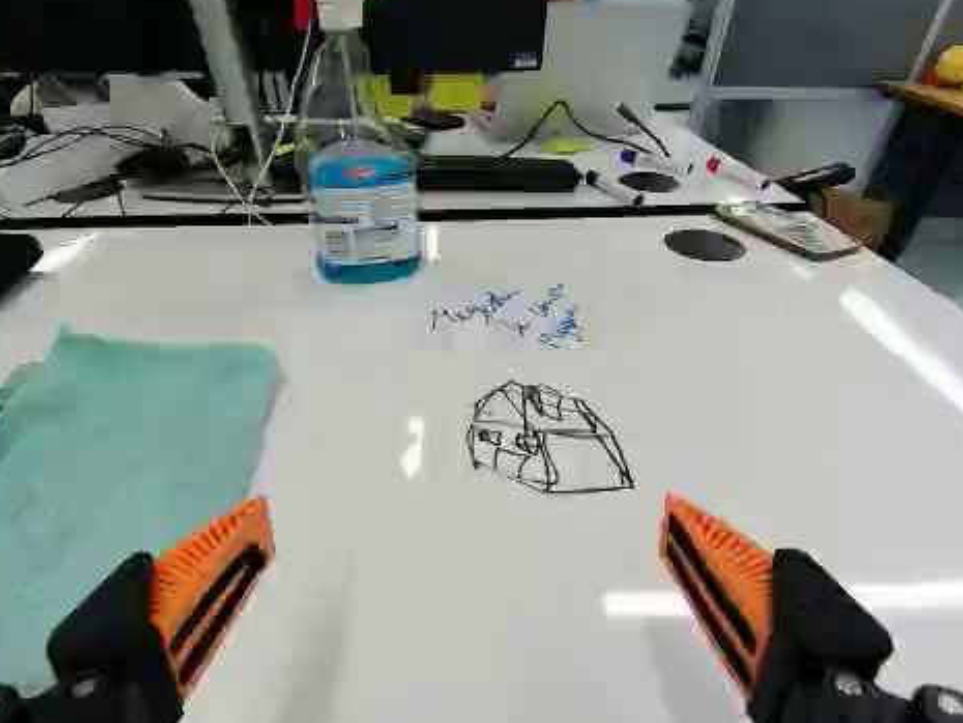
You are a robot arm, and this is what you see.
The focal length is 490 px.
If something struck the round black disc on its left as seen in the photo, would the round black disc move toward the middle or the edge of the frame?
the edge
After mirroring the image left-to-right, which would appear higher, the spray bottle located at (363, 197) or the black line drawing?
the spray bottle
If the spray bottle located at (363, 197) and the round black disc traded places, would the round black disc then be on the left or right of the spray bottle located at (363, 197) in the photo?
left
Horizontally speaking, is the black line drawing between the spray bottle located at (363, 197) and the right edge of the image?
yes
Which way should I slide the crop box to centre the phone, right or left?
right
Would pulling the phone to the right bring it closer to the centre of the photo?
no
